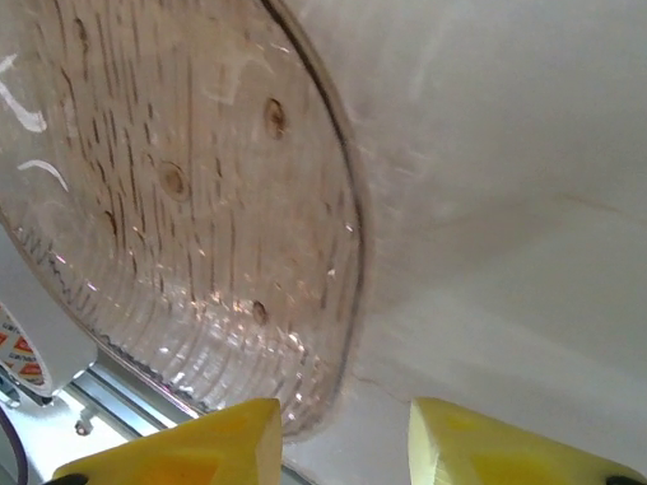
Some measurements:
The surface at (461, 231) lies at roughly 0.10 meters from the camera.
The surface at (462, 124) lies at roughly 0.09 meters from the camera.
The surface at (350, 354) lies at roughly 0.14 meters from the camera.
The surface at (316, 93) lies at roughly 0.10 meters from the camera.
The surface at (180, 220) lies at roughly 0.15 meters from the camera.
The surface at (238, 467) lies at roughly 0.07 meters from the camera.
